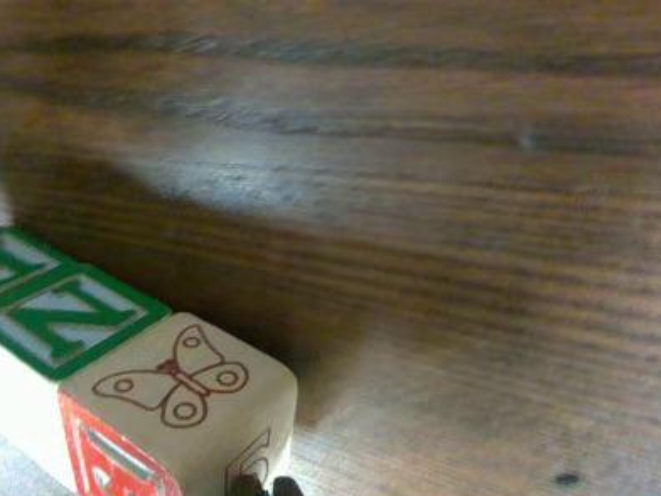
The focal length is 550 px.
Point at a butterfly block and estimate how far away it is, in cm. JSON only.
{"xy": [177, 410], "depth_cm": 8.9}
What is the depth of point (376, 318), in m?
0.091
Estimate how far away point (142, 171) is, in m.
0.106
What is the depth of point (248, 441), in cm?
9.2
